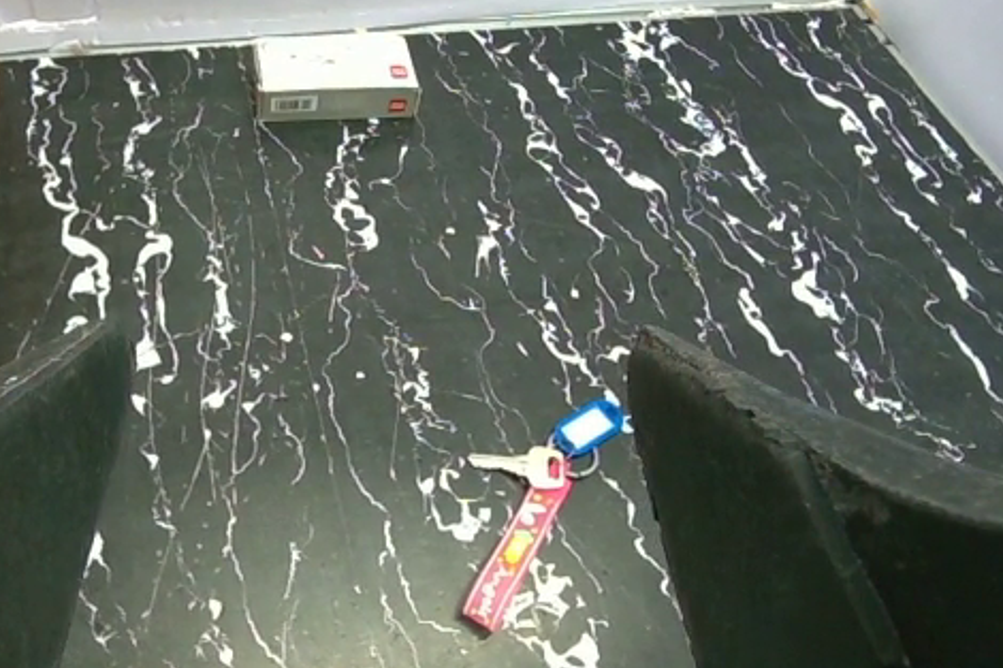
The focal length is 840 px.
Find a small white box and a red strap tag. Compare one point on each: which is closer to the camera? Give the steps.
Small white box: at (355, 75), depth ≈ 58.7 cm
Red strap tag: at (502, 573), depth ≈ 42.1 cm
Compare the depths: 42.1 < 58.7
Closer to the camera: red strap tag
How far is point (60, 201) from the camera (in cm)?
52.6
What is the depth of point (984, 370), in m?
0.556
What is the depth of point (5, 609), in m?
0.101
